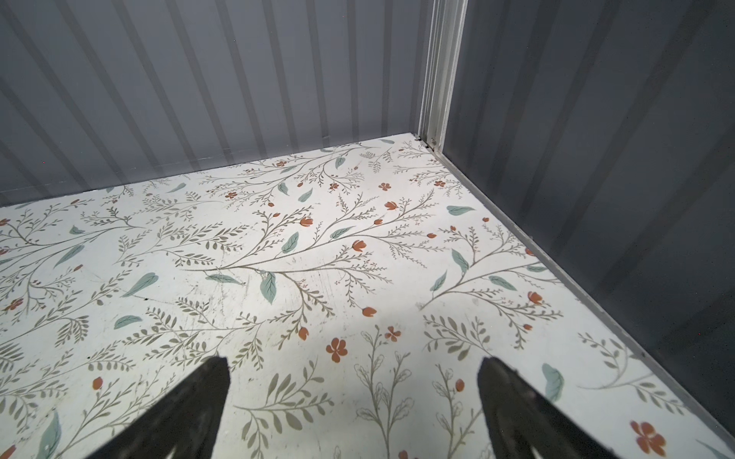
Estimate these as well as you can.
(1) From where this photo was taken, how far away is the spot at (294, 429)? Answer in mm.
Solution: 166 millimetres.
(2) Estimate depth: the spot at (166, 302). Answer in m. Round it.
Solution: 0.24 metres.
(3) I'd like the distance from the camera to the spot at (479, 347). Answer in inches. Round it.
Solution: 8 inches.
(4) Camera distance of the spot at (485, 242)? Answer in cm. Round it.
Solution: 27 centimetres.
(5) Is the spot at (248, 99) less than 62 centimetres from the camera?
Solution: Yes.
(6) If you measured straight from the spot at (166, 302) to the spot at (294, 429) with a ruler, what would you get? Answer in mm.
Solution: 164 millimetres.
